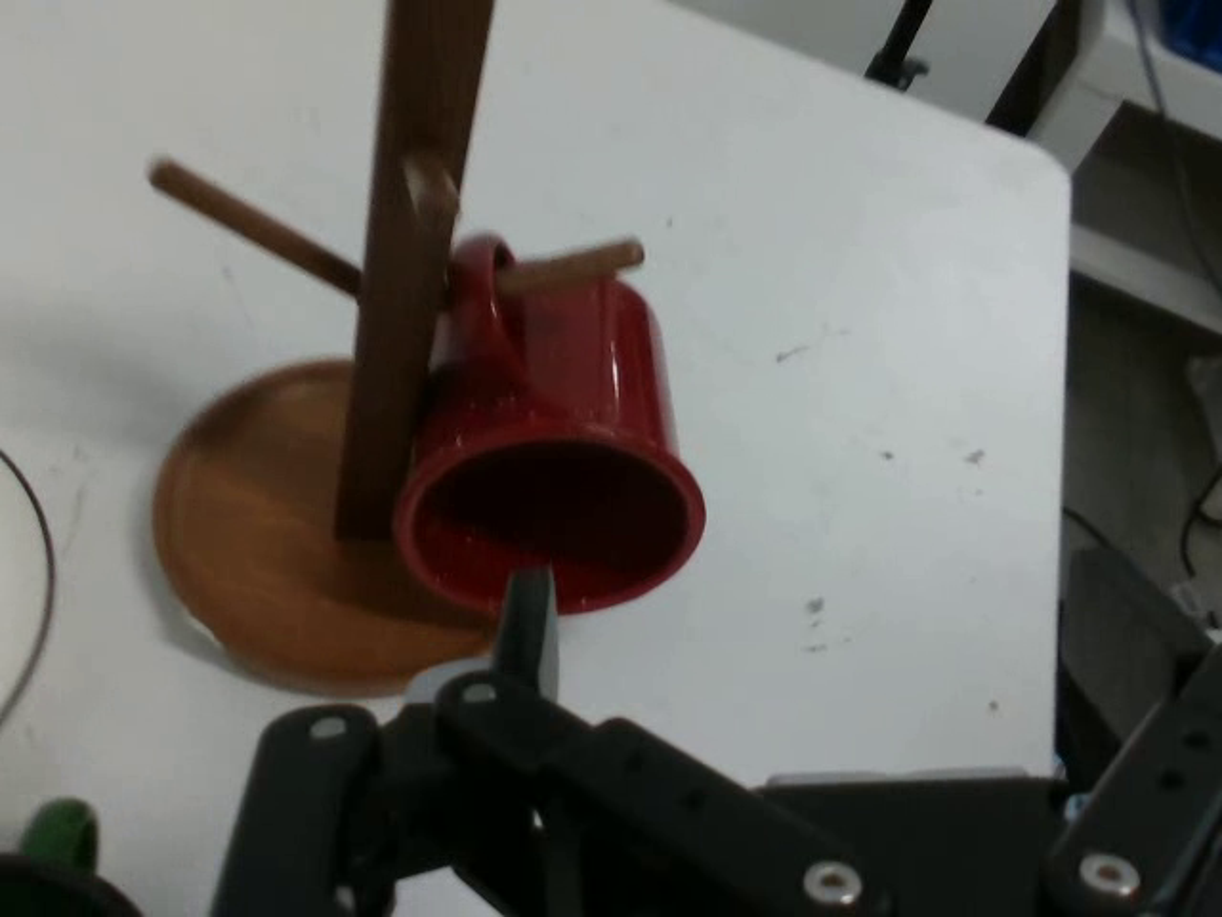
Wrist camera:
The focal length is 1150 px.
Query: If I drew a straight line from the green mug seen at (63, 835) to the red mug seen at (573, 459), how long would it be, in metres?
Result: 0.204 metres
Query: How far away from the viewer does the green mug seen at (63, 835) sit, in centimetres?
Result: 30.8 centimetres
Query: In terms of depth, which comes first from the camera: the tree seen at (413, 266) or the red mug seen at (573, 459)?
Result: the tree
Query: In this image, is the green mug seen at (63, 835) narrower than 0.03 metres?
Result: yep
